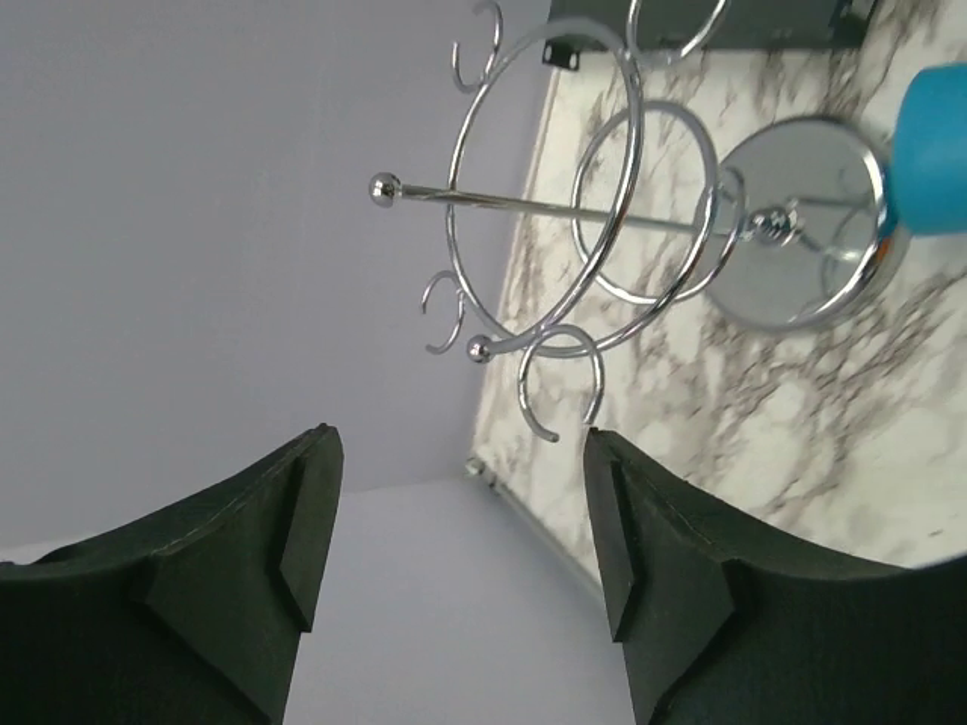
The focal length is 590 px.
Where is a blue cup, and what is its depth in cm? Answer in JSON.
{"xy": [928, 174], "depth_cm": 27.6}
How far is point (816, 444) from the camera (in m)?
0.400
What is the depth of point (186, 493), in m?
0.616
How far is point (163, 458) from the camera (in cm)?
58.9
